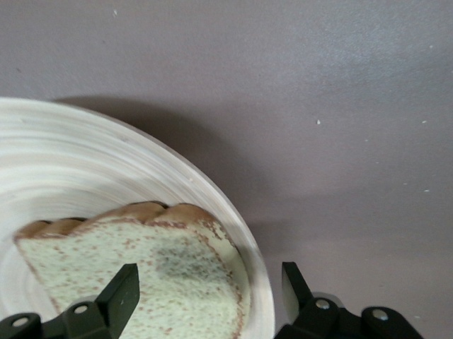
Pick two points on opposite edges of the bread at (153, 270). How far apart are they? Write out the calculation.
Actual size ~ 14.5 cm
Edges: (32, 270), (245, 270)
Apparent size = 245 - 32 = 213 px
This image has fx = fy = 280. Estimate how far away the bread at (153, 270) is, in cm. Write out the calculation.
Depth = focal length * actual size / apparent size = 280 * 14.5 / 213 = 19.1 cm
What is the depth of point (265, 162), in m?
0.192
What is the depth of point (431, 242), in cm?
20.5
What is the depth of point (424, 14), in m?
0.165
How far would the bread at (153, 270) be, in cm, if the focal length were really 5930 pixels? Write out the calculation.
Depth = focal length * actual size / apparent size = 5930 * 14.5 / 213 = 403.7 cm
